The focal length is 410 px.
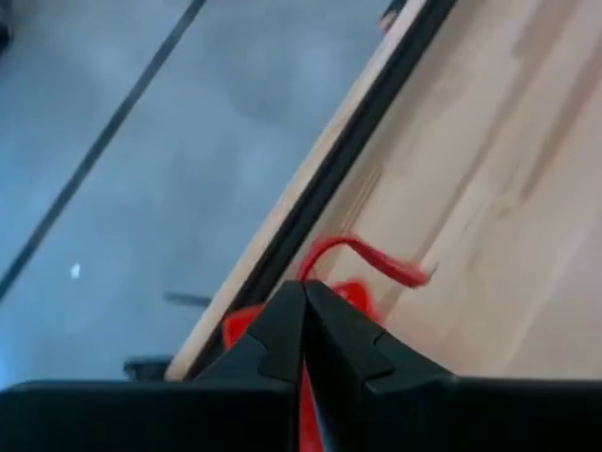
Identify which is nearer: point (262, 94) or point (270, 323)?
point (270, 323)

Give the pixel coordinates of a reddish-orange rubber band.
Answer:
(386, 265)

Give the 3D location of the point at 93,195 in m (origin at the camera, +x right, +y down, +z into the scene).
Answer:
(-0.852, -0.126, 1.600)

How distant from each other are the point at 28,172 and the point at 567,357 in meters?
2.073

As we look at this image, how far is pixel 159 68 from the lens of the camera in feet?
5.602

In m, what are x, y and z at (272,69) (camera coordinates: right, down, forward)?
(-0.109, -0.588, 1.529)

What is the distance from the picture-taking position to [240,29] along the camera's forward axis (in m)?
1.641

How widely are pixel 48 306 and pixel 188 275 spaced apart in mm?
629

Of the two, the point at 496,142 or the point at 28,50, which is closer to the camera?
the point at 496,142

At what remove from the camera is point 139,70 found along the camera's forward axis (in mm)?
1743

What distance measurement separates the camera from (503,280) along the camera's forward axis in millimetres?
321

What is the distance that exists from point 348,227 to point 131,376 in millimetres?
229

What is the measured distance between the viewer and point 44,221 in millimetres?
1634

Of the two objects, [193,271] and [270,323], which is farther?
[193,271]

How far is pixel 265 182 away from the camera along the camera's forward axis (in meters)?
1.392

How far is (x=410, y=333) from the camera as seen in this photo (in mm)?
327

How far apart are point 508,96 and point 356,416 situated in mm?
371

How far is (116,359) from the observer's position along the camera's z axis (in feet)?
4.426
